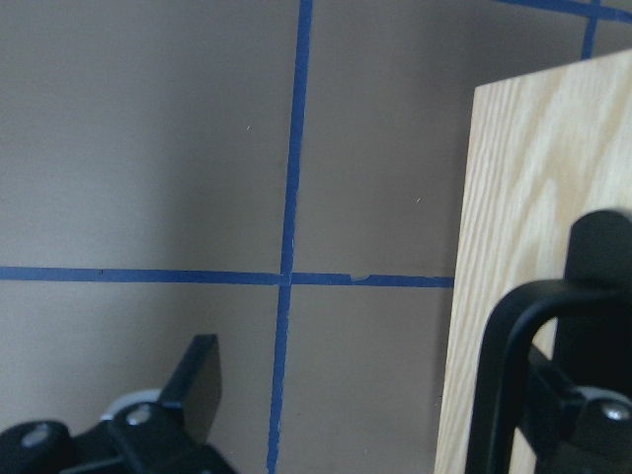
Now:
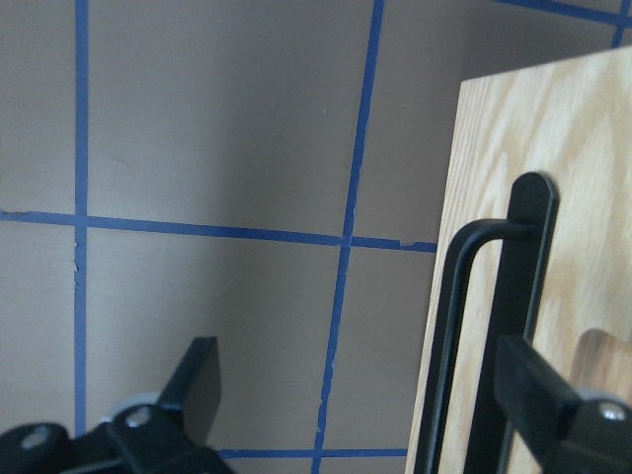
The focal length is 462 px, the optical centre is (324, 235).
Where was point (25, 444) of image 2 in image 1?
on the gripper
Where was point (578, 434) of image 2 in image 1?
on the gripper
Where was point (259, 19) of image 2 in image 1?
out of view
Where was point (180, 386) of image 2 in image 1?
on the gripper
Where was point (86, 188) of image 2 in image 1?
out of view
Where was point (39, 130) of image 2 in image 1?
out of view
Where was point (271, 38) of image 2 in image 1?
out of view
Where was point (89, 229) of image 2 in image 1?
out of view
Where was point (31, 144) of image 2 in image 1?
out of view
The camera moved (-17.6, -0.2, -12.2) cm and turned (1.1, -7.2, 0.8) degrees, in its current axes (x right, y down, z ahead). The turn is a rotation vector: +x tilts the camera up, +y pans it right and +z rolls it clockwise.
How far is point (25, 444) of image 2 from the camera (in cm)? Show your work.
Match in image 1: it moves with the camera, so can't triangulate
Depth by eye ≈ 9.0 cm
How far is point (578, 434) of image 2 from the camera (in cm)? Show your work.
Match in image 1: it moves with the camera, so can't triangulate
Depth by eye ≈ 9.4 cm
